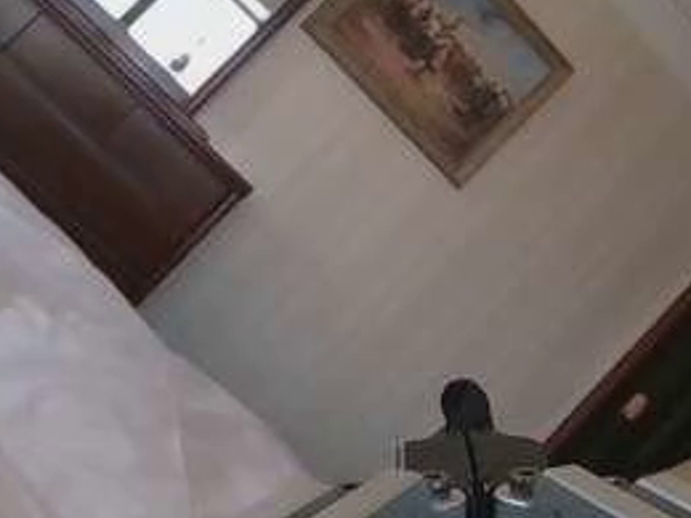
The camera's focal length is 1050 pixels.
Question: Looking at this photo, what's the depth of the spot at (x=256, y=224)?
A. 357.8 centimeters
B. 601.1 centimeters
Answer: A

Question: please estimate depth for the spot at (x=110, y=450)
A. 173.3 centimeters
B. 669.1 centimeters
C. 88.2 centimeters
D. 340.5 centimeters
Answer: C

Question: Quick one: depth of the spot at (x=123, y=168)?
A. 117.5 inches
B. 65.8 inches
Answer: A

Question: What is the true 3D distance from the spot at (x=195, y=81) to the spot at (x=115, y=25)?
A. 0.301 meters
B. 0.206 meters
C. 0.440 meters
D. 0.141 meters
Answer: A

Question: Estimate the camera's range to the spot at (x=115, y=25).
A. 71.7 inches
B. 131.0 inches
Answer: B

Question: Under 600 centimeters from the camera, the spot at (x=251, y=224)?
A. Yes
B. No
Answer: A

